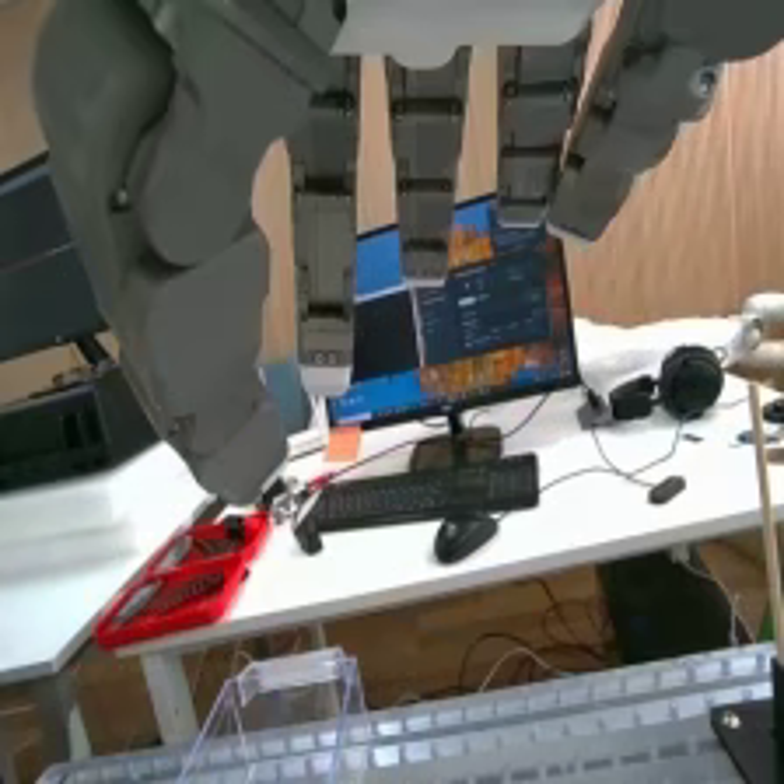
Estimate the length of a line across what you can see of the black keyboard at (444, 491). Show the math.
True size ≈ 42.4 cm
Opposite edges: (314, 507), (537, 480)
Size in the image = √((537 − 314)² + (507 − 480)²) = 225 px
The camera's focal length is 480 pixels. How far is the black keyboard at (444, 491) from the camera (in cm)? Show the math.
Depth = focal length × true size / size in the image = 480 × 42.4 / 225 = 90.5 cm
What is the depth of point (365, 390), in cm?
105.7
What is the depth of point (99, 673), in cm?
208.6
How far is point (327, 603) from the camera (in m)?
0.686
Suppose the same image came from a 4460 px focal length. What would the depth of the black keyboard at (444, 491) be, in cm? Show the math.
Depth = focal length × true size / size in the image = 4460 × 42.4 / 225 = 840.5 cm
